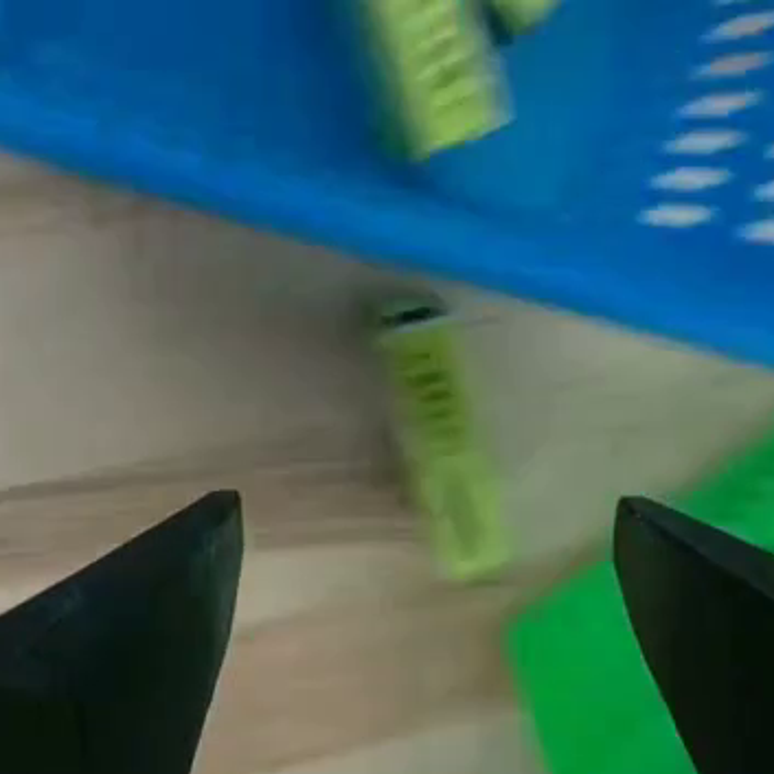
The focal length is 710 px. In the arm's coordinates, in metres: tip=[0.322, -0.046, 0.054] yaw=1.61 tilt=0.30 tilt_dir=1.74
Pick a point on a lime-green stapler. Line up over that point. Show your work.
Lime-green stapler: at (439, 439)
Going straight down, the gripper lands at: (336, 414)
Error right in the picture ≈ 0.019 m
Error up in the picture ≈ -0.004 m
Picture right, in the arm's axes = (cos(yaw), sin(yaw)) = (cos(1.61), sin(1.61)) = (-0.039, 0.999)
Picture up, in the arm's axes = (-sin(yaw), cos(yaw)) = (-0.999, -0.039)
Move = error right × picture right + error up × picture up = 0.019 × (-0.039, 0.999) + (-0.004) × (-0.999, -0.039) = (0.003, 0.019) m
Goal = tip + move = (0.322, -0.046) + (0.003, 0.019) = (0.325, -0.027) m
Length of the move = √(0.003² + 0.019²) = 0.019 m
Lined up to begin with (within 0.02 m)? 0.019 < 0.02, so yes
